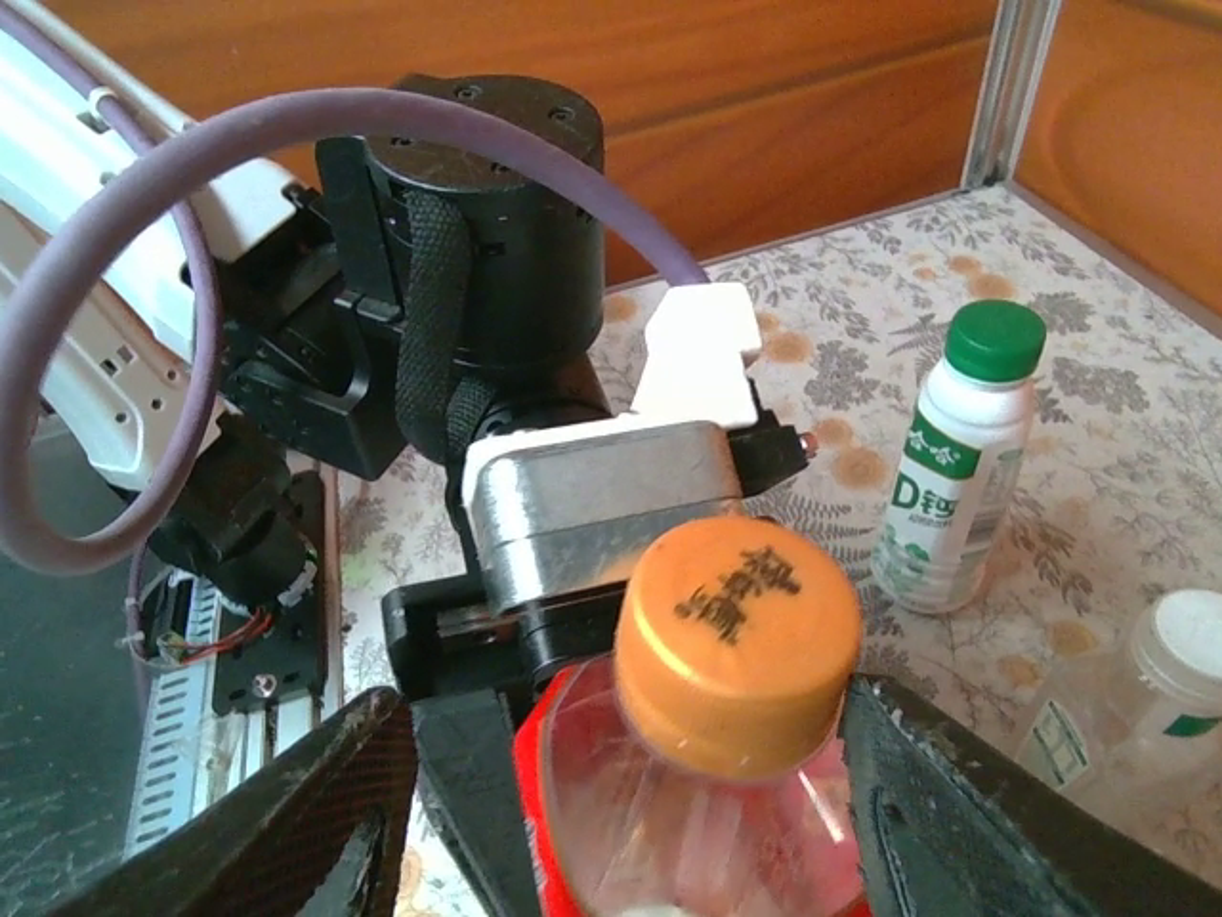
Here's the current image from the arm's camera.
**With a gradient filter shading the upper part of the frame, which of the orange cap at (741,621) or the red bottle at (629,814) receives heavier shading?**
The orange cap.

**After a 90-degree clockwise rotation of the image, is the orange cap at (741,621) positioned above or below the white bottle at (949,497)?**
Above.

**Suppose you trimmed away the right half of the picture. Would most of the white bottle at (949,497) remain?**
No.

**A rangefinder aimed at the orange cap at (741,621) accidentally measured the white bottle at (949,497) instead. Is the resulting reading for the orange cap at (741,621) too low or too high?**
Too high.

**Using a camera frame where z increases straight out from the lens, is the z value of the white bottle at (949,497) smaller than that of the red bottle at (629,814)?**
No.

